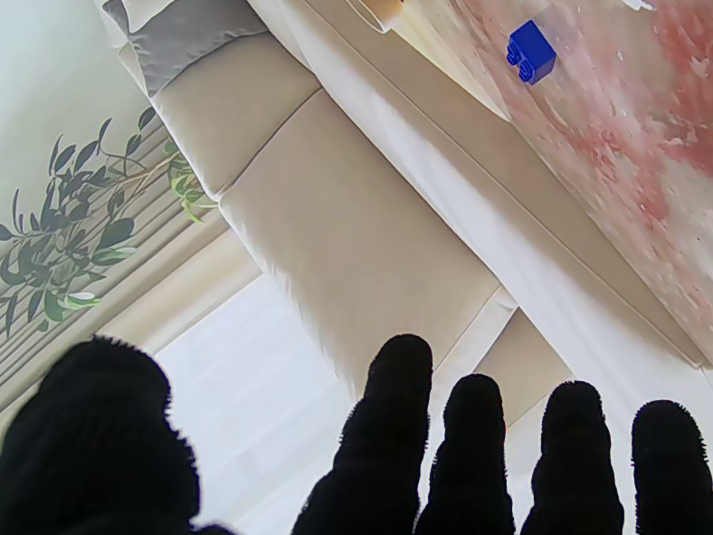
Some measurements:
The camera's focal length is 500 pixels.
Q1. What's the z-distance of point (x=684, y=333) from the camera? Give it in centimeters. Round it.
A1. approx. 46 cm

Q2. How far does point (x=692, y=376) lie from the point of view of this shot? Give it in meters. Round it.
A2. approx. 0.45 m

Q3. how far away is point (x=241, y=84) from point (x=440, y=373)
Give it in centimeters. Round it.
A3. approx. 51 cm

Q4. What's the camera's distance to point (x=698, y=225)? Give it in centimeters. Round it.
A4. approx. 29 cm

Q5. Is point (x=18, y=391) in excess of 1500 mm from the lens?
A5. no

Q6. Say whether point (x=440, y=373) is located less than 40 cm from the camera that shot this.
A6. no

